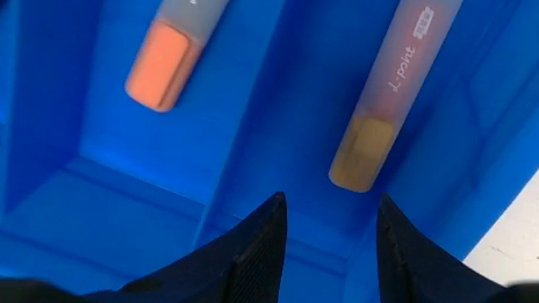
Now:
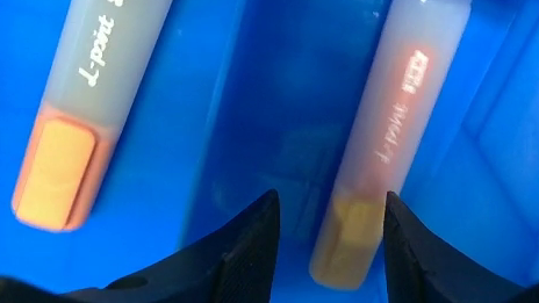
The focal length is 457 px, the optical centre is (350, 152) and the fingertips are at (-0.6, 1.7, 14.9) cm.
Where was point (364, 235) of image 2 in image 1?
[373, 147]
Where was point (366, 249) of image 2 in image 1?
[375, 159]
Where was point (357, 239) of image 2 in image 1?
[368, 150]
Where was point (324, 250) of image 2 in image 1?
[342, 156]
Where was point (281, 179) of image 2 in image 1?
[320, 96]
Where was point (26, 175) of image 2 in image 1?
[138, 64]
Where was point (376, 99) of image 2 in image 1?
[394, 41]
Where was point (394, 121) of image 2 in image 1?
[405, 59]
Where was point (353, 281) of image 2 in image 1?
[363, 185]
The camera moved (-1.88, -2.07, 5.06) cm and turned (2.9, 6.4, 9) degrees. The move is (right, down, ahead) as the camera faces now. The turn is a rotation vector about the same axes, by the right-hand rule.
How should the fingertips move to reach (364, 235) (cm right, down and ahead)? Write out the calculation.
In image 1: (373, 147)
Lens distortion: small
With the camera's turn undone = (373, 147) rotated by (-2.9, -6.4, -9) degrees = (323, 171)
Parallax in y = 171 - 235 = -64 px
Pixels from centre = 171 - 152 = 19 px
Depth = (focal length · move down - pixels from centre · move ahead) / parallax = (457 · (-2.07) - 19 · 5.06) / (-64) = (-945.99 - 96.14) / (-64) = -1042.13 / (-64) = 16.3 cm
Right of the camera = (x - centre x) · depth / focal length = (364 - 350) · 16.3 / 457 = 0.5 cm
Down from the camera = (y - centre y) · depth / focal length = (235 - 152) · 16.3 / 457 = 3.0 cm
From the fingertips = (right, down, depth) - fingertips = (0.5, 3.0, 16.3) - (-0.6, 1.7, 14.9) = (1.1, 1.3, 1.4) cm
Between the fingers? maybe
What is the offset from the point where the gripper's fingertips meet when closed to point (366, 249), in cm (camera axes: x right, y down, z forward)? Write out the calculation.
In image 1: (375, 159)
Lens distortion: small
With the camera's turn undone = (375, 159) rotated by (-2.9, -6.4, -9) degrees = (327, 182)
Parallax in y = 182 - 249 = -67 px
Pixels from centre = 182 - 152 = 30 px
Depth = (focal length · move down - pixels from centre · move ahead) / parallax = (457 · (-2.07) - 30 · 5.06) / (-67) = (-945.99 - 151.8) / (-67) = -1097.79 / (-67) = 16.4 cm
Right of the camera = (x - centre x) · depth / focal length = (366 - 350) · 16.4 / 457 = 0.6 cm
Down from the camera = (y - centre y) · depth / focal length = (249 - 152) · 16.4 / 457 = 3.5 cm
From the fingertips = (right, down, depth) - fingertips = (0.6, 3.5, 16.4) - (-0.6, 1.7, 14.9) = (1.2, 1.8, 1.5) cm
Between the fingers? no
